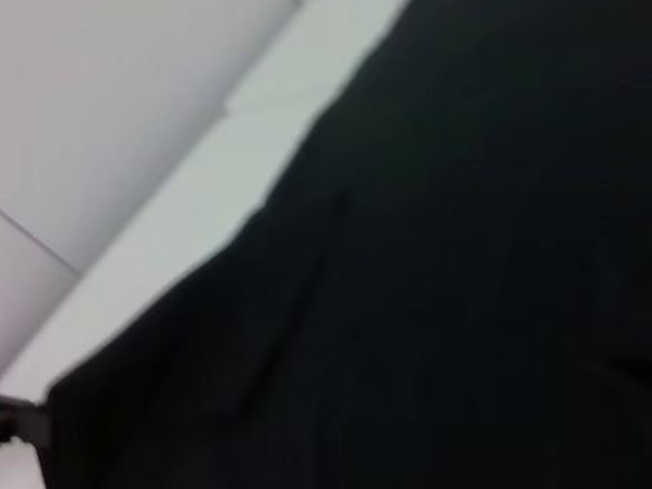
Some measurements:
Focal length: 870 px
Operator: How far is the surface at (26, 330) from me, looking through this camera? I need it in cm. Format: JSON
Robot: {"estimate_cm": 88.8}
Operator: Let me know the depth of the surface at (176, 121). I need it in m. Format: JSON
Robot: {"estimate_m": 0.954}
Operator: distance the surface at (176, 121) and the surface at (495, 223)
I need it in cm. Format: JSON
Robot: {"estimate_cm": 58.4}
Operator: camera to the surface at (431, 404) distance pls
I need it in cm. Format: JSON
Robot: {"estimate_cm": 38.6}
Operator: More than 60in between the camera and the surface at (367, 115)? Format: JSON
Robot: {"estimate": false}
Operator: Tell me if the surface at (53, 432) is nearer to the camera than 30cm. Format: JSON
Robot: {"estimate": false}
